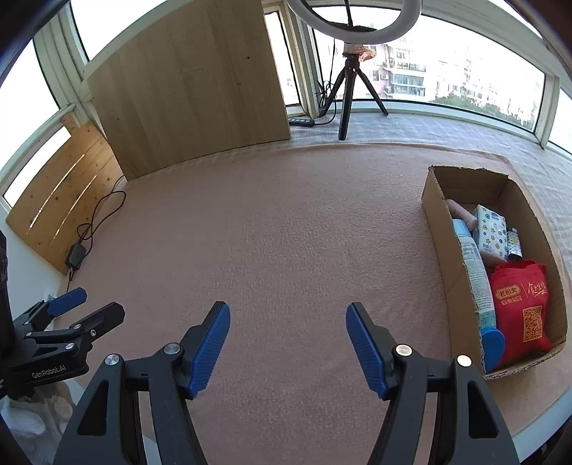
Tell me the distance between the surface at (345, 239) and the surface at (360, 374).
approx 16.4 cm
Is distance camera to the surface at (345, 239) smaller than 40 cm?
Yep
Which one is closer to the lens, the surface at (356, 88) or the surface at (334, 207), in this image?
The surface at (334, 207), it seems.
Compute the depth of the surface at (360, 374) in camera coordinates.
Approximately 18.4 cm.
